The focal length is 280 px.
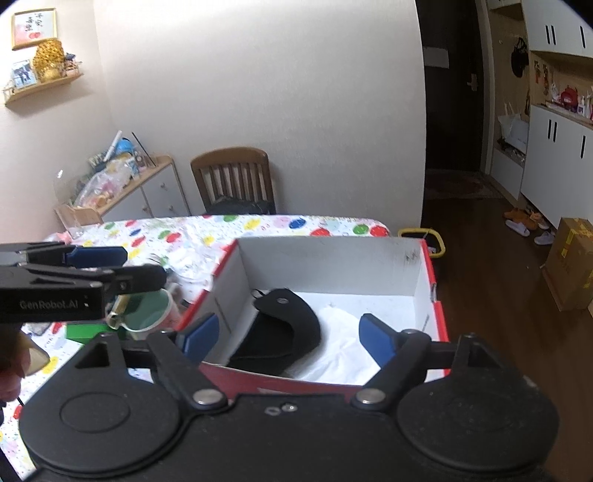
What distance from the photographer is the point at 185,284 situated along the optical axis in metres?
0.513

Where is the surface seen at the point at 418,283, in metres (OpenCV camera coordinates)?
(0.183, 0.043, 0.365)

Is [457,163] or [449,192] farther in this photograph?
[457,163]

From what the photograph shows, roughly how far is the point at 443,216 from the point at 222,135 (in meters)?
1.679

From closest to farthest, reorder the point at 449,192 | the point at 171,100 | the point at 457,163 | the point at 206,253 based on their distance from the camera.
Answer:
the point at 206,253 → the point at 171,100 → the point at 449,192 → the point at 457,163

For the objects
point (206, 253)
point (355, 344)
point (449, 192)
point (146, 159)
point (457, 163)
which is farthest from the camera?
point (457, 163)

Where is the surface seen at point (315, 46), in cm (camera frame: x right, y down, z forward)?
(10.1, -86.5, 91.7)

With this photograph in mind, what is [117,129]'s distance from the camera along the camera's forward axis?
1258 millimetres

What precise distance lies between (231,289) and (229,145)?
1.061 metres

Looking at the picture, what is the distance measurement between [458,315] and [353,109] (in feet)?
3.580

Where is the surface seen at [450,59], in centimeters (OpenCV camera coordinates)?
(153.1, -186.8, 183.1)

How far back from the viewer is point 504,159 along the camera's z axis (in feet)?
6.328

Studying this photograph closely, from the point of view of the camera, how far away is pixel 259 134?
120.7 cm

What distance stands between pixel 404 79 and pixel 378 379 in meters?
1.245

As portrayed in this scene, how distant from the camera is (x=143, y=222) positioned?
78.7 cm

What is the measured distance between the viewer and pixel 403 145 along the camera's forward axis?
111.3 centimetres

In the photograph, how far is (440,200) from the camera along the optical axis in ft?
6.838

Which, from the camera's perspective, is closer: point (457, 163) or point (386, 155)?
point (386, 155)

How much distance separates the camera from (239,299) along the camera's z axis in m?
0.422

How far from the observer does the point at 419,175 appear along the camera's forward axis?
46.54 inches

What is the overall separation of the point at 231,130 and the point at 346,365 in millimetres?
1207

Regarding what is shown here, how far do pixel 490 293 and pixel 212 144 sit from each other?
5.525 feet

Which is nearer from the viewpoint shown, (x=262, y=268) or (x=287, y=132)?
(x=262, y=268)
